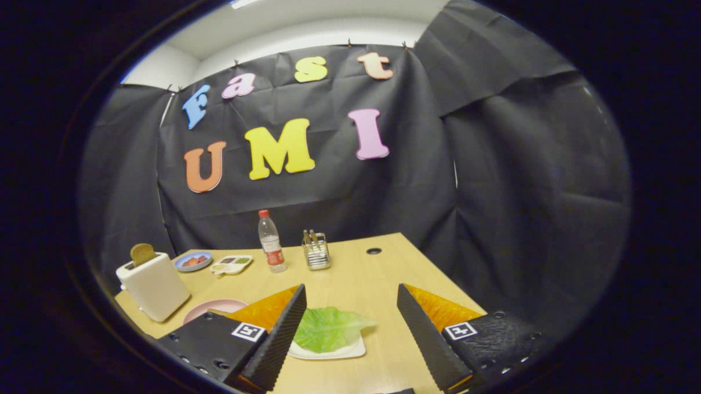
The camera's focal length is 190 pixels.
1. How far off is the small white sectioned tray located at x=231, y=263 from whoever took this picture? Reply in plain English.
It's about 56 centimetres away.
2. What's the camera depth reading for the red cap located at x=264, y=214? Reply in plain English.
Its depth is about 53 centimetres.
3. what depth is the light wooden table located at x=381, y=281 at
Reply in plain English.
I'd say 41 centimetres.
